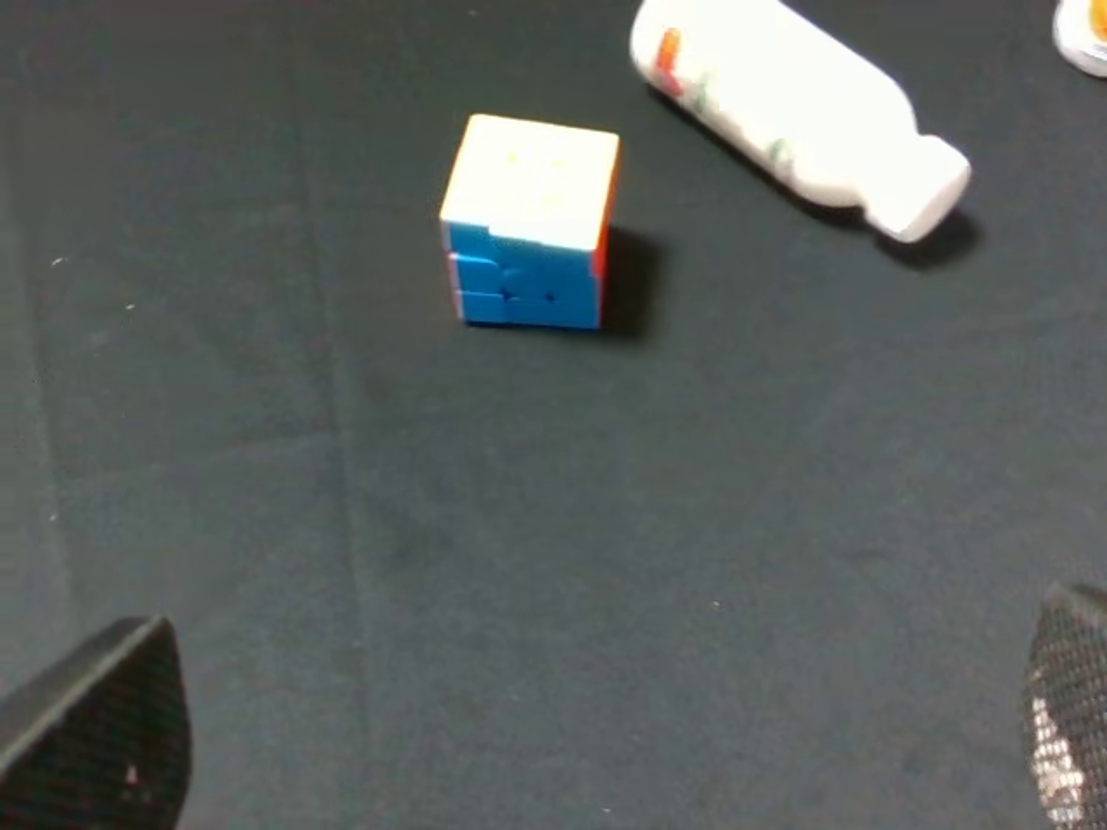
- Please tell me the depth of the small stickerless puzzle cube at 524,217 as seen from the camera. [millimeters] Digits only.
= 380
- Jaw opening for the small stickerless puzzle cube at 524,217 in millimeters? Digits only.
= 61
- Estimate the distance that separates the small stickerless puzzle cube at 524,217 and the white bottle at 751,68. [millimeters] Digits only.
= 133
